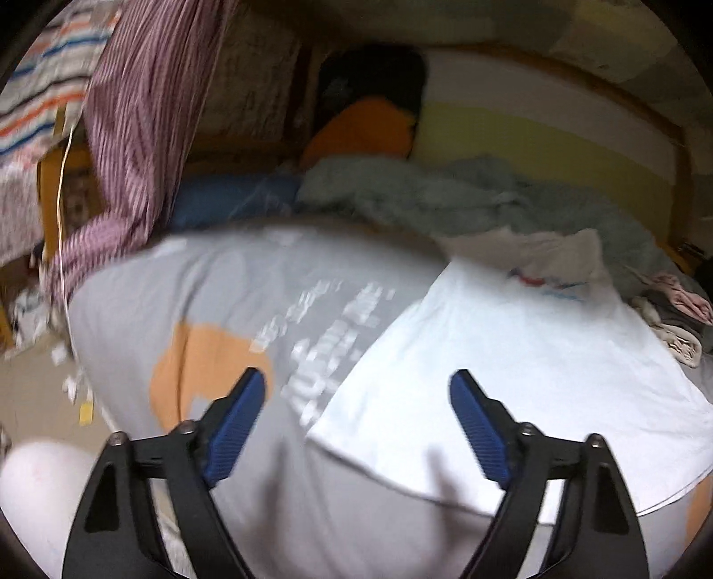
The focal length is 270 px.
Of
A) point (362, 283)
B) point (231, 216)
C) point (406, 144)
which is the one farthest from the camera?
point (406, 144)

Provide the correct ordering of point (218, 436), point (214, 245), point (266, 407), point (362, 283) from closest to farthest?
1. point (218, 436)
2. point (266, 407)
3. point (362, 283)
4. point (214, 245)

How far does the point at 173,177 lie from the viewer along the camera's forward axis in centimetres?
37.0

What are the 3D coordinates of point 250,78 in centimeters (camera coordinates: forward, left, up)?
(75.8, 40.8, 85.4)

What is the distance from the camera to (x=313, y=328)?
23.9 cm

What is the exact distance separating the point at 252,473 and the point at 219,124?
1.035m

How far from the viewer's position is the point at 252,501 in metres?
0.104

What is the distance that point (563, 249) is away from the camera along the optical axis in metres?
0.504

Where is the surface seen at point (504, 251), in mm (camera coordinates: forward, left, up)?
(554, -343, 102)

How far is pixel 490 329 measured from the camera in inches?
10.52

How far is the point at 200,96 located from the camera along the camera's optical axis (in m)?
0.316

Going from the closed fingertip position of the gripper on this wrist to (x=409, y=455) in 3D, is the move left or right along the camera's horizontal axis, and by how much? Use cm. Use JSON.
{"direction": "right", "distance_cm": 3.3}

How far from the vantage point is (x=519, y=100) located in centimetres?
78.8

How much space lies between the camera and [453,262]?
1.493 ft

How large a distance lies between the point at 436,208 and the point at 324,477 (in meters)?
0.733

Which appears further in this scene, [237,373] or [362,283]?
[362,283]

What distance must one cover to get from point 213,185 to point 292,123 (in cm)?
80.8

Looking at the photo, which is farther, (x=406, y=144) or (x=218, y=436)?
(x=406, y=144)

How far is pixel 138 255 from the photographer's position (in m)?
0.325

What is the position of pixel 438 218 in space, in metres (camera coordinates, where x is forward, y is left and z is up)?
(0.702, -0.228, 0.213)

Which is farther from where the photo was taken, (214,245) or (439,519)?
(214,245)

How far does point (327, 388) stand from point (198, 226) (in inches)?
18.28

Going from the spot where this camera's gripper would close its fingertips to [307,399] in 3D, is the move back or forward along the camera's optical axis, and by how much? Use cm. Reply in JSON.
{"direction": "forward", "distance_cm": 4.0}

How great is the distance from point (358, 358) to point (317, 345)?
3.5 cm

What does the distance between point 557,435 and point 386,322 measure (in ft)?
0.615

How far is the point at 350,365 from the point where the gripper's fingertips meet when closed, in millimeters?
76

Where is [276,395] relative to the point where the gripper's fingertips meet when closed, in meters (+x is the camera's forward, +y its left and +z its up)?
(0.038, 0.052, -0.031)
